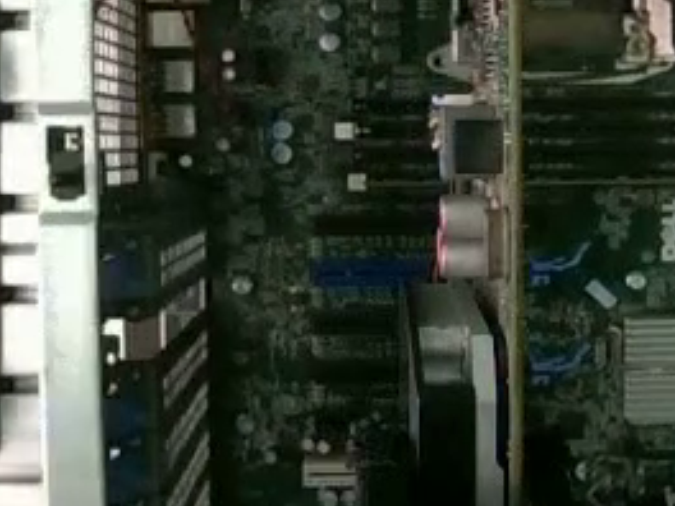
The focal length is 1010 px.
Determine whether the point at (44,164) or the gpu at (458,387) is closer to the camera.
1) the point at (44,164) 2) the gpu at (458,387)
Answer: 2
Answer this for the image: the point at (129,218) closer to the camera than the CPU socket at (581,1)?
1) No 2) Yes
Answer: 2
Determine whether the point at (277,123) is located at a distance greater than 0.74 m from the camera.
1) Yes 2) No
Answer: 2
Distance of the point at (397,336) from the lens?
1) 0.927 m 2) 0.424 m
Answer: 2
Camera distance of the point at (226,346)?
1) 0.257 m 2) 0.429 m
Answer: 2
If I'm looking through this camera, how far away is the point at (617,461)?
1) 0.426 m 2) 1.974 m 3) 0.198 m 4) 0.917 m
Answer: 1
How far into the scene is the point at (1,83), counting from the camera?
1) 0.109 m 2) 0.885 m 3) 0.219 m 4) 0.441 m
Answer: 4
